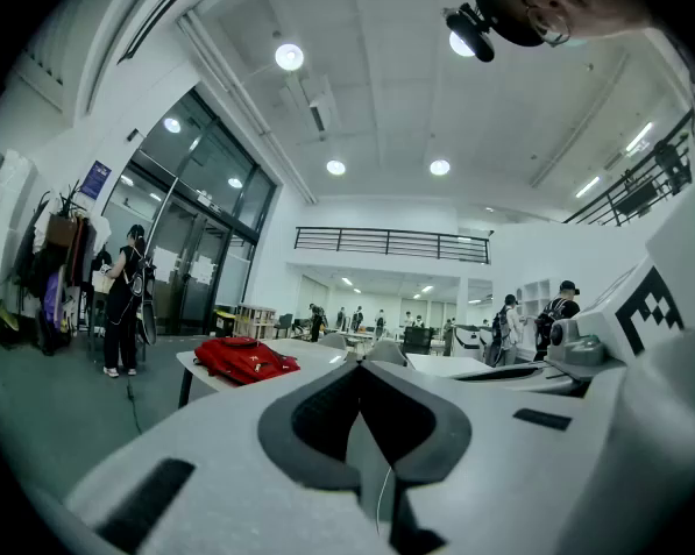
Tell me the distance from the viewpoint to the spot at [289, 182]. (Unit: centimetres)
Maybe 488.2 cm.
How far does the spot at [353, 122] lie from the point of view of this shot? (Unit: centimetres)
Around 317.0 cm.
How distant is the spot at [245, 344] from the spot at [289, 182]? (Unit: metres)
Roughly 5.400 m.
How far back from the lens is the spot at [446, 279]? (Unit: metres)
About 4.540 m.
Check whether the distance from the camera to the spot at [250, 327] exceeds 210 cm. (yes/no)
yes
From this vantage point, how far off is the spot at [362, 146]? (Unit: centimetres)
About 374.4 cm.
